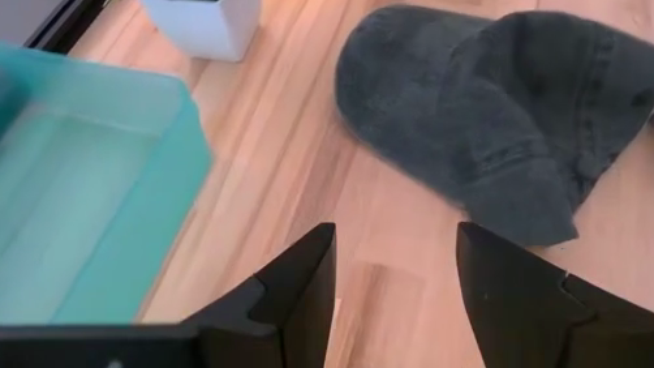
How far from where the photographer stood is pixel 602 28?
26.1 centimetres

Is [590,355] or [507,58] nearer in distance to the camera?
[590,355]

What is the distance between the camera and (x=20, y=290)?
28.2cm

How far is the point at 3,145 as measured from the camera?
339 millimetres

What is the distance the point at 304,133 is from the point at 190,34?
11.8 centimetres

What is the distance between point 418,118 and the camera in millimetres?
274

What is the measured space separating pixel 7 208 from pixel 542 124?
1.258ft

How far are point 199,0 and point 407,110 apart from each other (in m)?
0.16

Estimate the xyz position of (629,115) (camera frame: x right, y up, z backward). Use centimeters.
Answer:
(21.2, 4.8, -27.5)

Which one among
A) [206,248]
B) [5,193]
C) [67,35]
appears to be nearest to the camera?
[206,248]

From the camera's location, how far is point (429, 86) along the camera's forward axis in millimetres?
272

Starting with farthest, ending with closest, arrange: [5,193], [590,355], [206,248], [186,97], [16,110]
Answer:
[16,110] > [5,193] > [206,248] > [186,97] > [590,355]

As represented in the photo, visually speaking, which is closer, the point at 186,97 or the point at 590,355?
the point at 590,355

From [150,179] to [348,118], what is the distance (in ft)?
0.45

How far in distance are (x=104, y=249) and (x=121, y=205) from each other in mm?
23

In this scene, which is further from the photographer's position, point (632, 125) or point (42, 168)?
point (42, 168)

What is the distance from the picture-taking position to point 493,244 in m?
0.09

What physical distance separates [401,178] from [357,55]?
9.3 cm

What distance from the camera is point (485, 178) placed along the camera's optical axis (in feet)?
0.80

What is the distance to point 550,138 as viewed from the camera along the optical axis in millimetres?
282

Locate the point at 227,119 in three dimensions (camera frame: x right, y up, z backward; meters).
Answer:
(-0.076, 0.050, -0.330)

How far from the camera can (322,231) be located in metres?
0.10

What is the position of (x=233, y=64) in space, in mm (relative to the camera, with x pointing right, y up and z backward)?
(-77, 100, -356)
